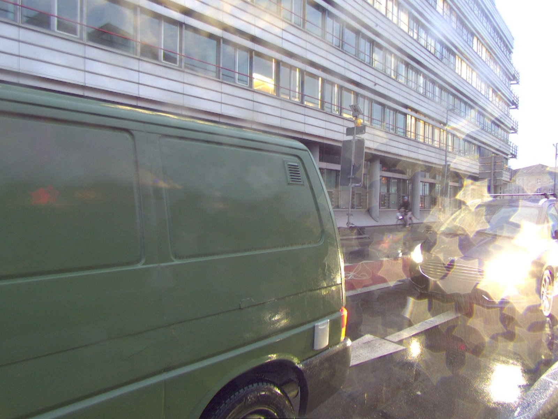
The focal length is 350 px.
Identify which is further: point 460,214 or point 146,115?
point 460,214

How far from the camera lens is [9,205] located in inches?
39.1

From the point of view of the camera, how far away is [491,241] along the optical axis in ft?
16.8

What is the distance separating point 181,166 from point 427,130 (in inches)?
1190

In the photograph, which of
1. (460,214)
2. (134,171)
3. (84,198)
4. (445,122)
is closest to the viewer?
(84,198)

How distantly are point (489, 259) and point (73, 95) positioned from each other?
5152 mm

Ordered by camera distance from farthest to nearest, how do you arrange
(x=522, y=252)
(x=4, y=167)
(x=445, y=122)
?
(x=445, y=122) → (x=522, y=252) → (x=4, y=167)

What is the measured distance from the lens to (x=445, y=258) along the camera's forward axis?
5093mm

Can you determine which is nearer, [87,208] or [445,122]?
[87,208]

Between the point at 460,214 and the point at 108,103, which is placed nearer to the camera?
the point at 108,103

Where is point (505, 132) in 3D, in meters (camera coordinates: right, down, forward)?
(26.80, -8.79, 41.19)

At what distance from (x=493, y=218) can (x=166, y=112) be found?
279 inches

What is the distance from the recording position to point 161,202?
1270 millimetres

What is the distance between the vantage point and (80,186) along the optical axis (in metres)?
1.24

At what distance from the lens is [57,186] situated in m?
1.07

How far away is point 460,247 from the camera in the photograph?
519cm

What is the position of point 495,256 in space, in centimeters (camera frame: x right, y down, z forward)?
(294, 61, 476)

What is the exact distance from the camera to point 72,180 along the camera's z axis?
1.23m

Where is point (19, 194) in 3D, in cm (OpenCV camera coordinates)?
(-76, -4, 101)

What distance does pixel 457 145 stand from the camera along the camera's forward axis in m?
29.4

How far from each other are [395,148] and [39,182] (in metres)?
22.4

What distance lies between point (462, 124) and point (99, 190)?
33828mm

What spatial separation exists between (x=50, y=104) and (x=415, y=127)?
1013 inches
